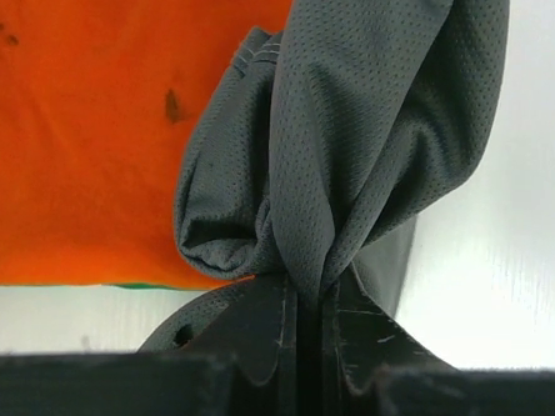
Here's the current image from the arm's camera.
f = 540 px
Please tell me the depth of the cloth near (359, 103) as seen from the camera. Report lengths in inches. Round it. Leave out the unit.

4

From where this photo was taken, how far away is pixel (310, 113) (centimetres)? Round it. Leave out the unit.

10

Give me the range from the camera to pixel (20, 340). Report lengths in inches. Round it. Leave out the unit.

15

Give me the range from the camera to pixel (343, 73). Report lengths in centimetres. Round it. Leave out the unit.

10

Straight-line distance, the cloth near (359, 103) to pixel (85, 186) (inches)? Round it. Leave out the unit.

10

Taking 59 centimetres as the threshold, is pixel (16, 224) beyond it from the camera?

No

